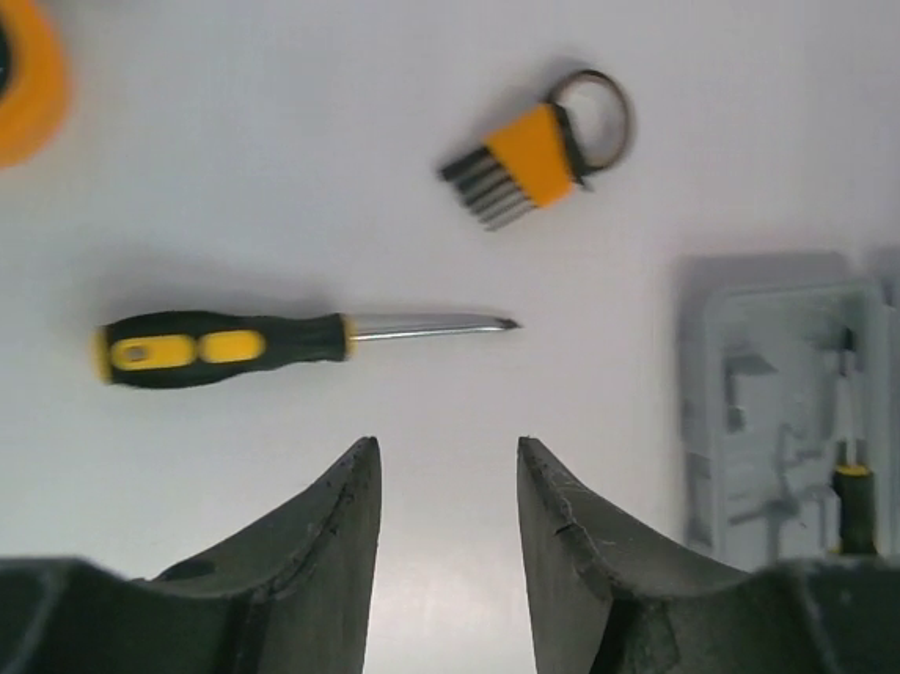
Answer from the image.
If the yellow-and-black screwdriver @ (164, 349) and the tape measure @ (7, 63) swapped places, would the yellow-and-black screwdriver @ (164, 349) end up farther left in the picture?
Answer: yes
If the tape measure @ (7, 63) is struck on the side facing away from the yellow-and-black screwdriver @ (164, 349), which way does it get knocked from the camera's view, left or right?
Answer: right
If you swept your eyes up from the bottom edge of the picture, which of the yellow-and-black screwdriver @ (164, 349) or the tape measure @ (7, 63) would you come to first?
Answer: the yellow-and-black screwdriver
